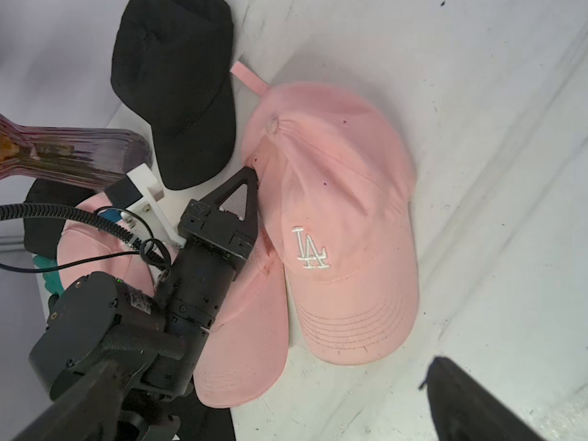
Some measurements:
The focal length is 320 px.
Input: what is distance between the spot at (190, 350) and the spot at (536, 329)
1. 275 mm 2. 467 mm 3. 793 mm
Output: 1. 275 mm
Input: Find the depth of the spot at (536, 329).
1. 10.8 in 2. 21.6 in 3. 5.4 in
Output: 1. 10.8 in
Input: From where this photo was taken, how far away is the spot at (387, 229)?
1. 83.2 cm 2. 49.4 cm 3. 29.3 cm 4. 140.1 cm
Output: 3. 29.3 cm
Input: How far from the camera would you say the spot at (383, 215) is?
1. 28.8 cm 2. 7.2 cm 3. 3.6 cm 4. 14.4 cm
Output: 1. 28.8 cm
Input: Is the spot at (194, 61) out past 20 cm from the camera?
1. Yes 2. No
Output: 1. Yes
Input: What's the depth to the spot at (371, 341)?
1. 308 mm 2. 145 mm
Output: 1. 308 mm
